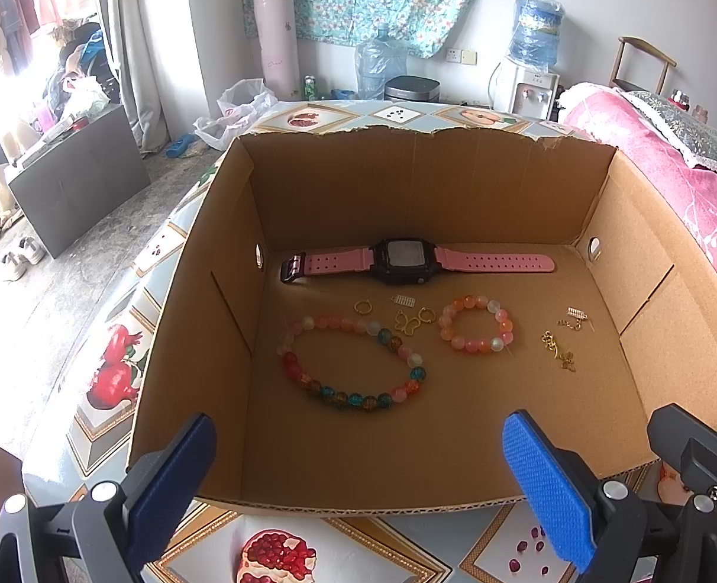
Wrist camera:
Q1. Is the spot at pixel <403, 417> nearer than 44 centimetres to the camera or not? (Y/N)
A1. Y.

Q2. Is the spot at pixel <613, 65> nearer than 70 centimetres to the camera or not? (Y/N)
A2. N.

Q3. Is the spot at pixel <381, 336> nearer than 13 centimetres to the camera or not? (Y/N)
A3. N.

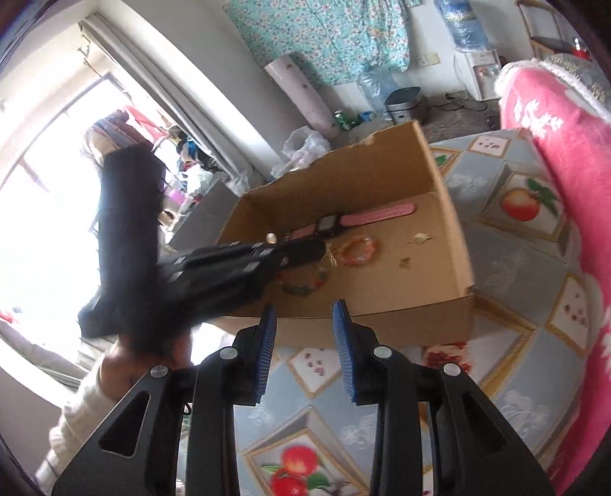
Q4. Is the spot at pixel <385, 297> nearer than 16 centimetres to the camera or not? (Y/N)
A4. N.

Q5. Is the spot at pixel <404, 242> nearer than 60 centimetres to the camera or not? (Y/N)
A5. Y.

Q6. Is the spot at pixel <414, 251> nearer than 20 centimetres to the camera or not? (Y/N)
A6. N.

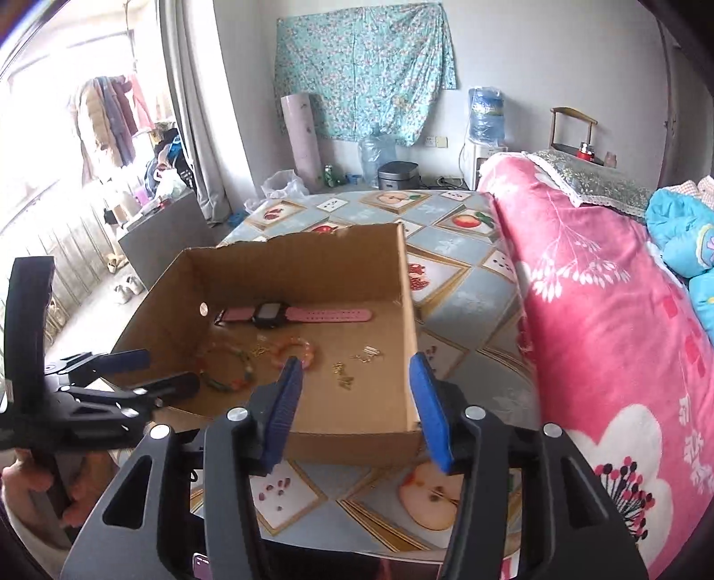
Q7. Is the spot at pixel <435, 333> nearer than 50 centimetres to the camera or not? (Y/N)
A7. Y.

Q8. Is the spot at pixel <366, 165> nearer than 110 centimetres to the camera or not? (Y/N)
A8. N.

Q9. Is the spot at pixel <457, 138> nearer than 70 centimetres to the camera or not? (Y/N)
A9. N.

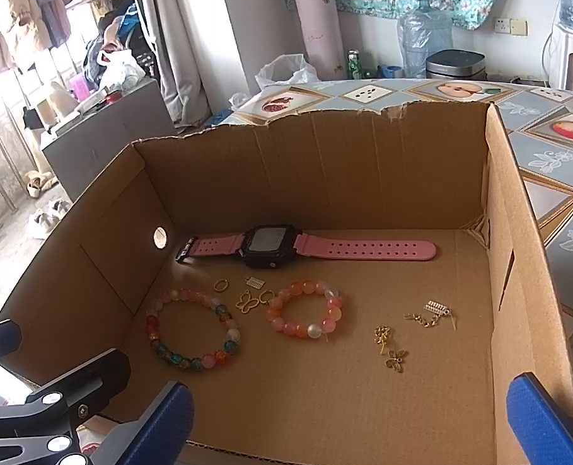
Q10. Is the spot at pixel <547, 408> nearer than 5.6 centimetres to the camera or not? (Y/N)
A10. N.

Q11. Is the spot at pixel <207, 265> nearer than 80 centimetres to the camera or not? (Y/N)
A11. Y.

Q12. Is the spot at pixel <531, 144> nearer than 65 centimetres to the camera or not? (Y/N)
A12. Y.

